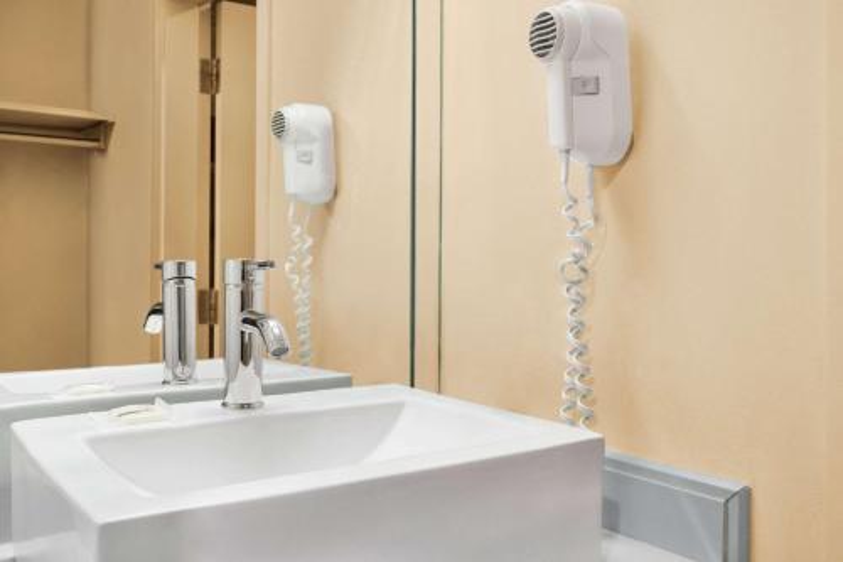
Find the bigger object: the coiled white cord @ (577,301) or the chrome faucet @ (248,333). Tell me briefly.
Answer:
Looks like the coiled white cord.
